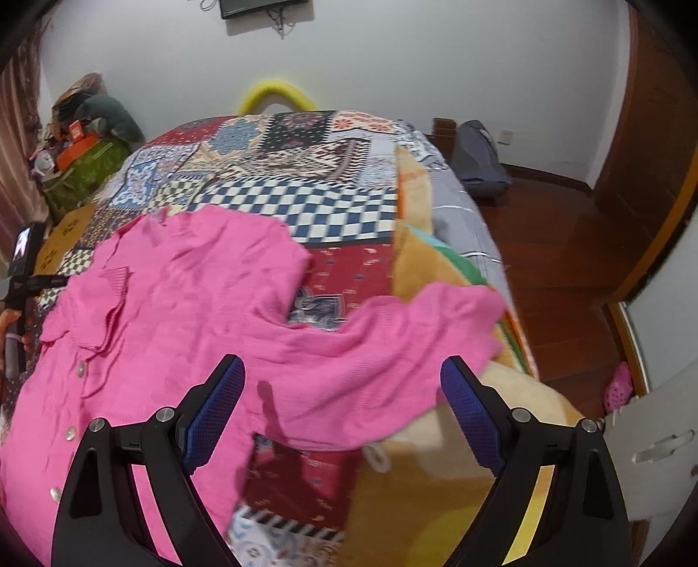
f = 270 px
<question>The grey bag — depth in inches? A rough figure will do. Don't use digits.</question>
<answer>forty inches</answer>
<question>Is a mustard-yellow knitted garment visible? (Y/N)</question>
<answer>N</answer>
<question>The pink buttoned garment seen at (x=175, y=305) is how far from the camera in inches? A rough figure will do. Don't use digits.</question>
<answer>seven inches</answer>
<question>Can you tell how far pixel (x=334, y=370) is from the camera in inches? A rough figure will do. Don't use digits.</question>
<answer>six inches</answer>
